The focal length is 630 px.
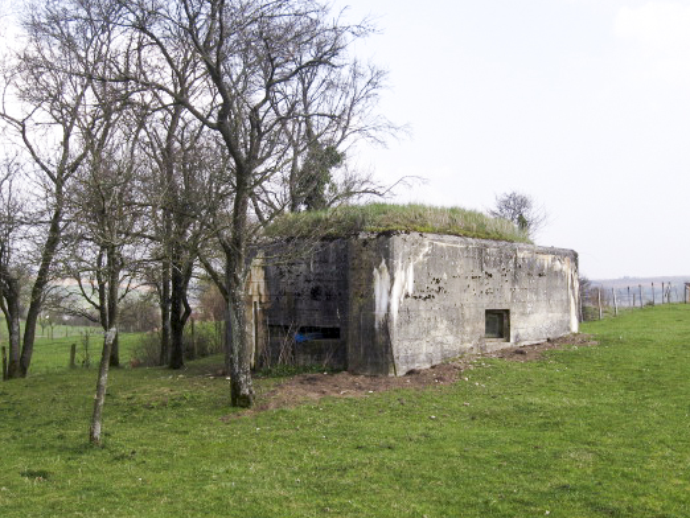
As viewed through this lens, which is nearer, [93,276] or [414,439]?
[414,439]

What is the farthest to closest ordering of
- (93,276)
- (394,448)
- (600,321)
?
(600,321), (93,276), (394,448)

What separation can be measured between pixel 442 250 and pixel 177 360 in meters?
9.06

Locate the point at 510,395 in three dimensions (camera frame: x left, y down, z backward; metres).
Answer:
(-2.99, 2.46, -11.28)

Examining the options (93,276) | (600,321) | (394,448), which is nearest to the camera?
(394,448)

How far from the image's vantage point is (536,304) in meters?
16.6

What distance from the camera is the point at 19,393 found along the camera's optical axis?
47.2 ft

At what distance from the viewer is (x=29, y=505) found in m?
6.62

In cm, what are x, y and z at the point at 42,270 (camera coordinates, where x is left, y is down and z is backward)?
(674, 25, -1417)

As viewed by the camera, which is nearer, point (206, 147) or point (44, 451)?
point (44, 451)

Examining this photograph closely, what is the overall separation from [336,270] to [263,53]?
498 cm

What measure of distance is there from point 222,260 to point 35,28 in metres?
6.61

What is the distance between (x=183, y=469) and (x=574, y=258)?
46.5ft

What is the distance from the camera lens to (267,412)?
1042 centimetres

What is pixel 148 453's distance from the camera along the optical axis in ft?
28.1

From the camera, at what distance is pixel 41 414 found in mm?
11693

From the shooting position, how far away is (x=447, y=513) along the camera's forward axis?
20.1 ft

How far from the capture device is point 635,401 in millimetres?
10586

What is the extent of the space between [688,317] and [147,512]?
2191 centimetres

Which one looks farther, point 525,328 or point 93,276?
point 525,328

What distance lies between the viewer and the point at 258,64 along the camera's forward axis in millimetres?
10808

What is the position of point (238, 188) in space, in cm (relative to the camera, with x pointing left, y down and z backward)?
(180, -120, -1066)

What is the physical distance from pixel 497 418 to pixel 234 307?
4.71m
